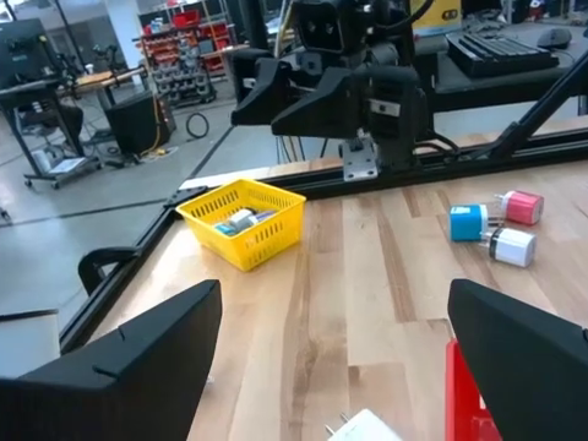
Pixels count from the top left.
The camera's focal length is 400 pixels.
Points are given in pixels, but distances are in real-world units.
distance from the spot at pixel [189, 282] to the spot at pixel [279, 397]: 21.1 cm
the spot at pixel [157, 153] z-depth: 431.1 cm
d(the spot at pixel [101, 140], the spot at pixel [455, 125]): 422.1 cm
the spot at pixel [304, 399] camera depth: 29.4 cm
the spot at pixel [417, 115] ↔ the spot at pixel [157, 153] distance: 433.5 cm
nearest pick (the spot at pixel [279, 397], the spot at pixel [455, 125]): the spot at pixel [279, 397]
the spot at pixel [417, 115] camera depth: 32.3 cm
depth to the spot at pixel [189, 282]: 46.8 cm
